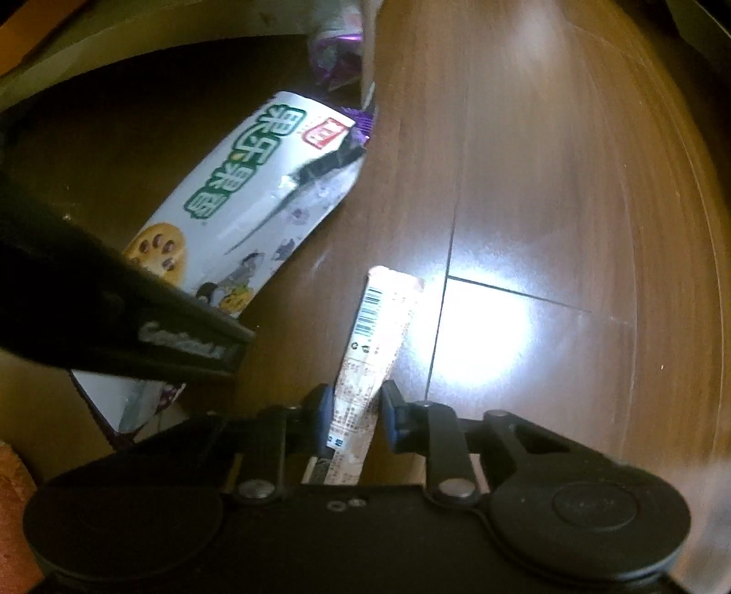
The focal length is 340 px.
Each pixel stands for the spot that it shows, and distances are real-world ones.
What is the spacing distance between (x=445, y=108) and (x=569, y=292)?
0.534 ft

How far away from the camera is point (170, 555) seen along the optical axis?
3.5 cm

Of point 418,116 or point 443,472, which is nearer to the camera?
point 443,472

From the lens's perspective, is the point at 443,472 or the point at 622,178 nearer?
the point at 443,472

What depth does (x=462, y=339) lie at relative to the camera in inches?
7.30

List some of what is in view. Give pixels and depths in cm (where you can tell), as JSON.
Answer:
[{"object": "thin sachet", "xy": [370, 352]}, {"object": "wooden floor", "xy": [548, 160], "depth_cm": 21.5}]

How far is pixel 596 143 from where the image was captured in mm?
220

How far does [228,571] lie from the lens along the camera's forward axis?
0.035 metres

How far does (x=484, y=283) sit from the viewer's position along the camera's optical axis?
0.631 ft

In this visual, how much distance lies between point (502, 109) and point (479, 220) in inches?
4.56

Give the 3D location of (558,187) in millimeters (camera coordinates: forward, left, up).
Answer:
(211, -149, 93)

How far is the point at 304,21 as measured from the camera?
0.450 feet

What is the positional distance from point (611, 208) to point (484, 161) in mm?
116

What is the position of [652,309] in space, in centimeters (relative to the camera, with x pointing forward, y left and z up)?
(19.1, -22.7, 0.2)

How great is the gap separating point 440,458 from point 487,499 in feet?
0.055

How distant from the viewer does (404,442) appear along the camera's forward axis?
0.327ft

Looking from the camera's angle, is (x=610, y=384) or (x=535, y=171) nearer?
(x=610, y=384)

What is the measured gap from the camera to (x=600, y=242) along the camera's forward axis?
0.666ft
